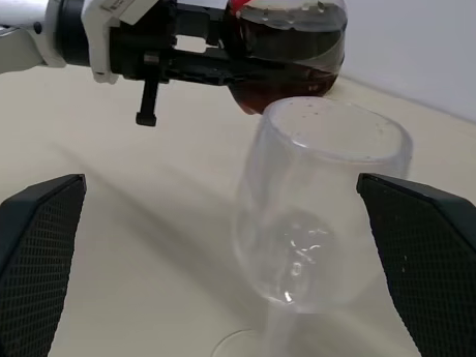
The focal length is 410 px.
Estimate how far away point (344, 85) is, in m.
0.68
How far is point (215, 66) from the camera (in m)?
0.25
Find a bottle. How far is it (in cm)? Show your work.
Location: (285, 18)
Edge pixels: (223, 25), (343, 1)
Span in the image = √((343 - 223)² + (25 - 1)²) = 122 px
Actual span ≈ 6.6 cm
Distance = focal length × actual span / span in the image = 410 × 6.6 / 122 = 22.2 cm
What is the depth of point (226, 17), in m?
0.24
